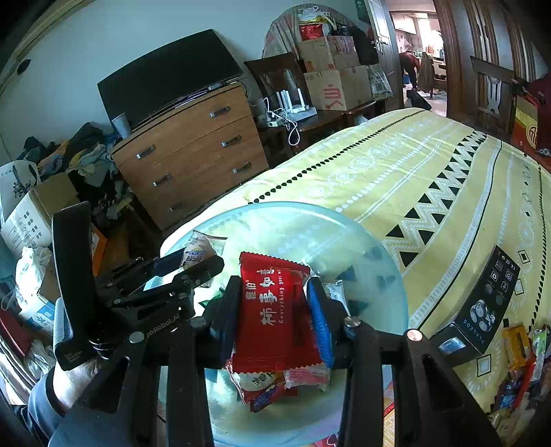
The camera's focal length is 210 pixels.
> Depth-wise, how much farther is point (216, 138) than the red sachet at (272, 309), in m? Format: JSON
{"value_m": 0.902}
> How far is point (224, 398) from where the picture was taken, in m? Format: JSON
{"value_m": 0.231}
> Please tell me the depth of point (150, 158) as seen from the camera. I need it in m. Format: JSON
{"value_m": 0.871}
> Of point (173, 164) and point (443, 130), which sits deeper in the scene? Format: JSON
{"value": "point (173, 164)"}
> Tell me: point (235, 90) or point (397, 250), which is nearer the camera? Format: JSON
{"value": "point (397, 250)"}
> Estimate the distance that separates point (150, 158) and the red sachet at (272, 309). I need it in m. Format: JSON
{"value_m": 1.053}
